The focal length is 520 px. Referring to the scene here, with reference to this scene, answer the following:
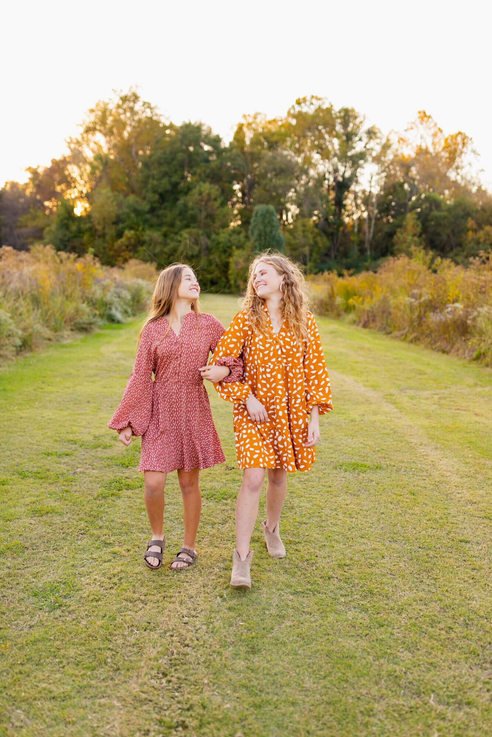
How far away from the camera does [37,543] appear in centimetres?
293

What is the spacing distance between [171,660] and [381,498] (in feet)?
6.45

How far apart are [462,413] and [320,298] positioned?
38.3 ft

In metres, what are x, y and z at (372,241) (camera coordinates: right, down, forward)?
(8.71, -8.77, 36.06)

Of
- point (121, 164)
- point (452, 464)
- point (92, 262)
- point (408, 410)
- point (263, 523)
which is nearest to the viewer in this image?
point (263, 523)

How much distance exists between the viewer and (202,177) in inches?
1357

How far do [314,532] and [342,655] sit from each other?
3.49 feet

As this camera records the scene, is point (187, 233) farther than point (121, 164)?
No

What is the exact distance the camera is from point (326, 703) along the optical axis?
5.91ft

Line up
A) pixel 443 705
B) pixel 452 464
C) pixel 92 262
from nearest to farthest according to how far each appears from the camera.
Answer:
pixel 443 705 → pixel 452 464 → pixel 92 262

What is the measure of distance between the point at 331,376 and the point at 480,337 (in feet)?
9.13

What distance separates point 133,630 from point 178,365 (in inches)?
47.5

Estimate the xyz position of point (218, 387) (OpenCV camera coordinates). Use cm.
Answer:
(-14, 10, 270)

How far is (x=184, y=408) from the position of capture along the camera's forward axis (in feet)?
8.69

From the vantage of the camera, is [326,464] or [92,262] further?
[92,262]

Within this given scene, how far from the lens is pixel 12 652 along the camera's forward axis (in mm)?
2043

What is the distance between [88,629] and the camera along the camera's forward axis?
220 centimetres

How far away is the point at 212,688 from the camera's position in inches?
73.5

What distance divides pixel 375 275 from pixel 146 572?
13.4 metres

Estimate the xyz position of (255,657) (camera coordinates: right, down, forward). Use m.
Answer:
(0.04, 1.12, 2.03)

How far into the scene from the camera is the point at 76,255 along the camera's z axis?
12961 millimetres

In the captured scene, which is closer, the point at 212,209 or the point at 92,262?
the point at 92,262

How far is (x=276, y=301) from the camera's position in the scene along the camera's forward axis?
2.78m
